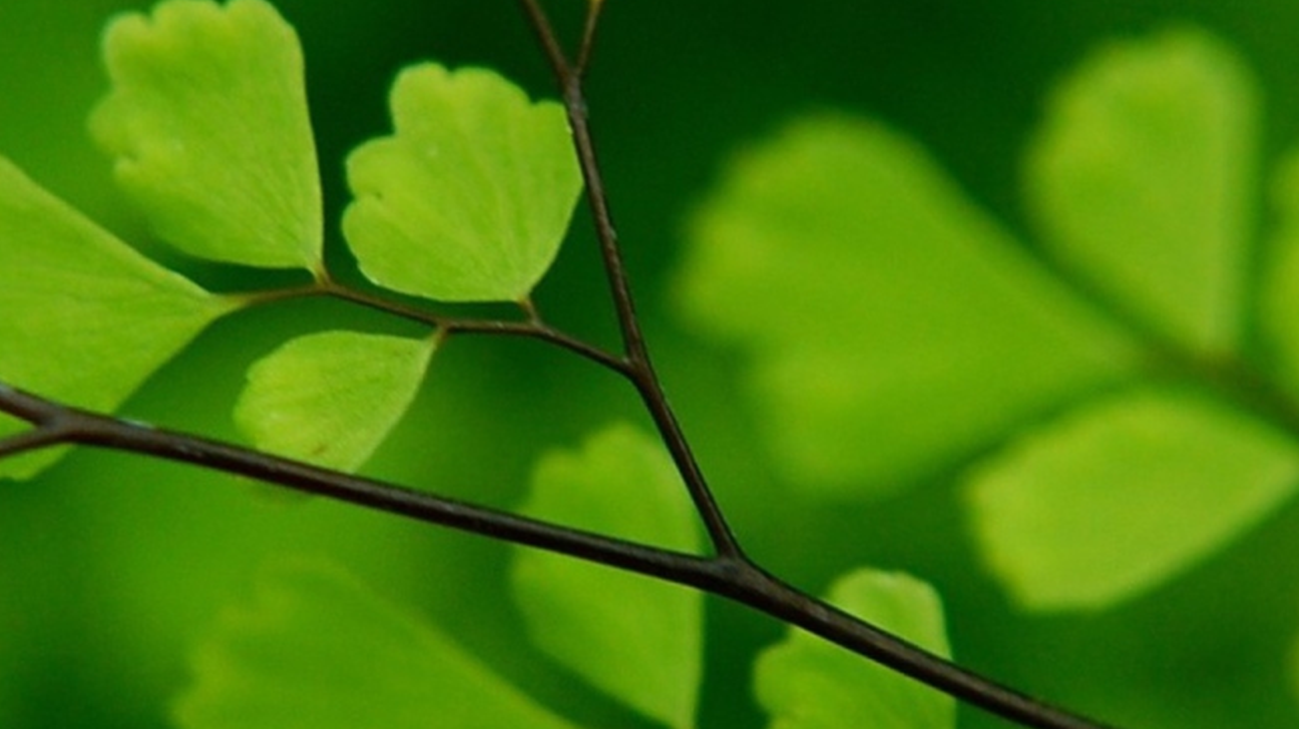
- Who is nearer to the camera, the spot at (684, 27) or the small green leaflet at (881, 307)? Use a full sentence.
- For the spot at (684, 27) versus the small green leaflet at (881, 307), closer to the camera is the small green leaflet at (881, 307).
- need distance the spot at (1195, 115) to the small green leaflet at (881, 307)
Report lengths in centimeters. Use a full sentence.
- The spot at (1195, 115) and the small green leaflet at (881, 307) sit about 1.4 centimeters from each other.
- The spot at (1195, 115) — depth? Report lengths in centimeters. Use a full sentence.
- The spot at (1195, 115) has a depth from the camera of 11.6 centimeters.
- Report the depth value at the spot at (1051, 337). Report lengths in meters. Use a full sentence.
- From the viewpoint of this photo, the spot at (1051, 337) is 0.117 meters away.
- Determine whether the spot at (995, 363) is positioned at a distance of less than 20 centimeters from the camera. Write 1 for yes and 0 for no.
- 1
